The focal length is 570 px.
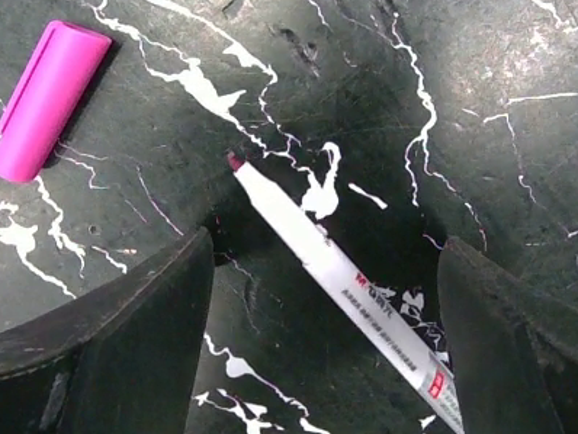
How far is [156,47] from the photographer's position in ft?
0.44

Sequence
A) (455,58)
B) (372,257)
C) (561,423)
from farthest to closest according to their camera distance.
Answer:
(372,257)
(455,58)
(561,423)

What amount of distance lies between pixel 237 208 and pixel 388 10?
62 millimetres

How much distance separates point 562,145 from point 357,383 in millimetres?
87

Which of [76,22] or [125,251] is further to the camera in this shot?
[125,251]

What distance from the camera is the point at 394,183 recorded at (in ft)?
0.47

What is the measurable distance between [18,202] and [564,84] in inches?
5.56

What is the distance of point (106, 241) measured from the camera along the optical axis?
15.5cm

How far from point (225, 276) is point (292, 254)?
19mm

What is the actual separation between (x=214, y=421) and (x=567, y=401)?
0.13 meters

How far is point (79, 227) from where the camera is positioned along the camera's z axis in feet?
0.51

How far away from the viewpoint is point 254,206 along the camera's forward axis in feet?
0.49

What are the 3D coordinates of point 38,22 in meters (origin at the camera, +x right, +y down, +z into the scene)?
(-0.059, -0.046, 0.135)

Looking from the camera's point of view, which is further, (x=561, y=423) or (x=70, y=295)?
(x=70, y=295)

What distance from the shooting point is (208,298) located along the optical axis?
15.2 centimetres

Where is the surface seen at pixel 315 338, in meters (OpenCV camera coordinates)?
(0.008, 0.034, 0.163)

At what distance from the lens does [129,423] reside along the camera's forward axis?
3.75 inches

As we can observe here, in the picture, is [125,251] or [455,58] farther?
[125,251]

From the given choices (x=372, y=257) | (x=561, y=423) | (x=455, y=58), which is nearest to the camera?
(x=561, y=423)

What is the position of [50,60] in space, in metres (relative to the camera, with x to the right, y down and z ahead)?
(-0.054, -0.035, 0.129)

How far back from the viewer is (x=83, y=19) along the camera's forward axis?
0.13m

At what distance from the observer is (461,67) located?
0.433 ft

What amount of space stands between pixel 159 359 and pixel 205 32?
0.241 ft
